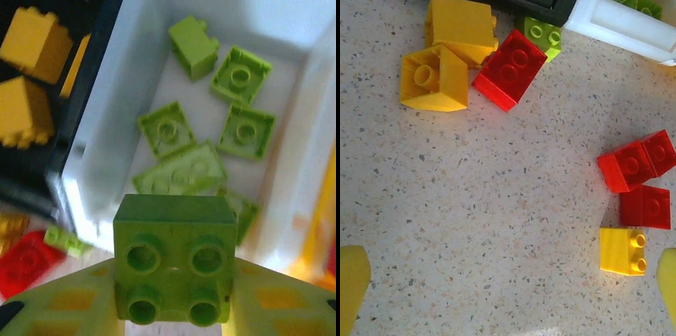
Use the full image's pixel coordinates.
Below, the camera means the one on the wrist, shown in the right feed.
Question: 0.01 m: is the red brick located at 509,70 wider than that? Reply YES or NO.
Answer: YES

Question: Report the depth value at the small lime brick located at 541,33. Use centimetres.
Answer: 21.4 cm from the camera.

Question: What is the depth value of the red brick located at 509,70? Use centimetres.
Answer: Estimated at 20.0 cm.

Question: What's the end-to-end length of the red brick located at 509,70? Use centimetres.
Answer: It's about 5.2 cm long.

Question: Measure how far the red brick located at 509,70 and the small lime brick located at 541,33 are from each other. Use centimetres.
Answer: ~4.2 cm

